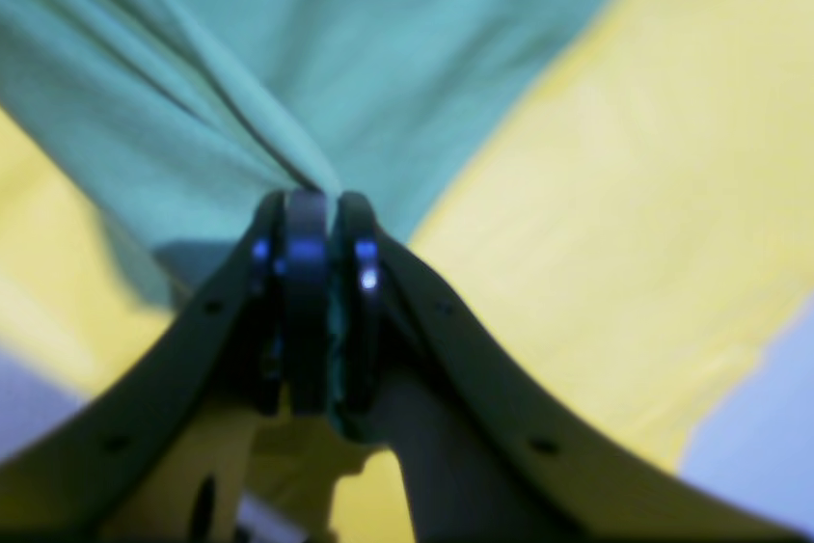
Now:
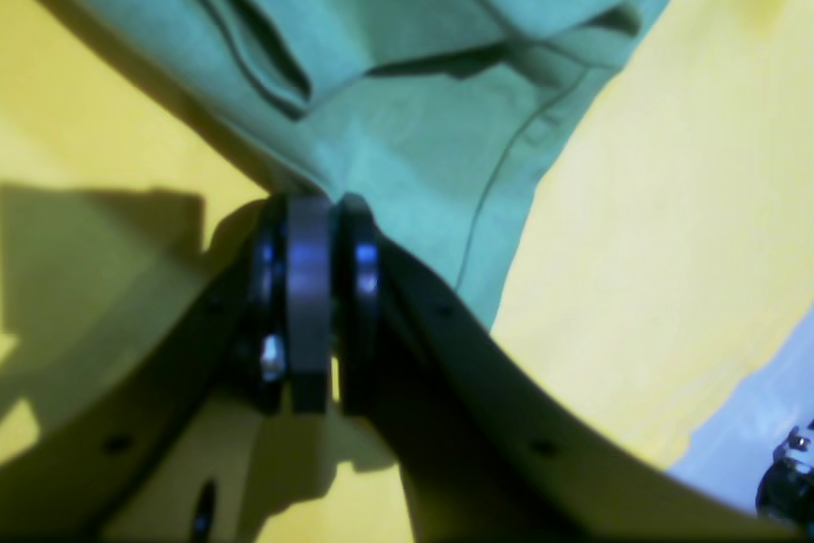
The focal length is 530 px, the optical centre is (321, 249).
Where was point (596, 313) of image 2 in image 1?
[623, 230]
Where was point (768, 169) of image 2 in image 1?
[791, 88]
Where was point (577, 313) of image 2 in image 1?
[603, 230]
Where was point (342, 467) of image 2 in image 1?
hidden
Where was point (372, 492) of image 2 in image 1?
hidden
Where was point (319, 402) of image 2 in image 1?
on the gripper
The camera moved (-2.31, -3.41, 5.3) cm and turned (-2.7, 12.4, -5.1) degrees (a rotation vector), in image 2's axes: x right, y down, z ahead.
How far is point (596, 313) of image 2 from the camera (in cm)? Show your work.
In image 1: (623, 230)
Lens distortion: small
Corrected for the turn = (623, 230) rotated by (2.7, -12.4, 5.1) degrees = (488, 227)
Shift in x = 488 - 596 = -108 px
Pixels from centre = 488 - 321 = 167 px
Depth = (focal length * move right - pixels from centre * move ahead) / shift = (530 * (-2.31) - 167 * 5.3) / (-108) = (-1224.3 - 885.1) / (-108) = -2109.4 / (-108) = 19.5 cm
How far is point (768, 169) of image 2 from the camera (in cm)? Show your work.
In image 1: (791, 88)
Lens distortion: small
Corrected for the turn = (791, 88) rotated by (2.7, -12.4, 5.1) degrees = (632, 118)
Shift in x = 632 - 768 = -136 px
Pixels from centre = 632 - 321 = 311 px
Depth = (focal length * move right - pixels from centre * move ahead) / shift = (530 * (-2.31) - 311 * 5.3) / (-136) = (-1224.3 - 1648.3) / (-136) = -2872.6 / (-136) = 21.1 cm
